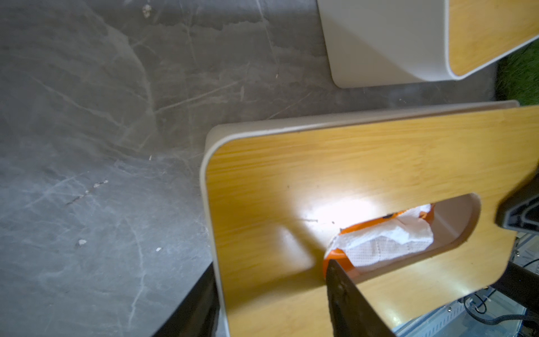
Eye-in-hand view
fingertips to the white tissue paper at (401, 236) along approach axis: 2.3 cm.
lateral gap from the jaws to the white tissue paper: Right: 8.1 cm.
